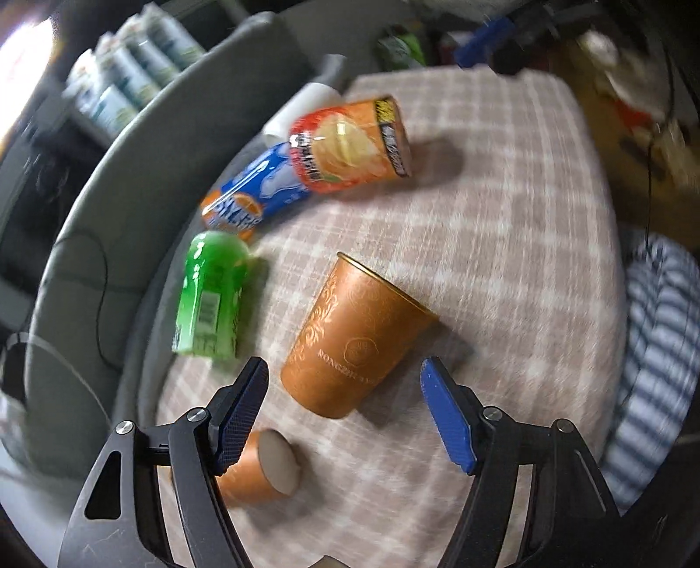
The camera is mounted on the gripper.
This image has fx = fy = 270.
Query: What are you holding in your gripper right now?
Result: Nothing, it's empty.
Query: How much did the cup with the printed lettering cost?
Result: I can't tell from the photo.
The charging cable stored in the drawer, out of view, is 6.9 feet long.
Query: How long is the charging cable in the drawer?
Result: 6.9 feet
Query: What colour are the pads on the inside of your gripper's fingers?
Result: The pads are blue.
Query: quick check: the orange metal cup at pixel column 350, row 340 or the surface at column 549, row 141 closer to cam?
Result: orange metal cup at pixel column 350, row 340
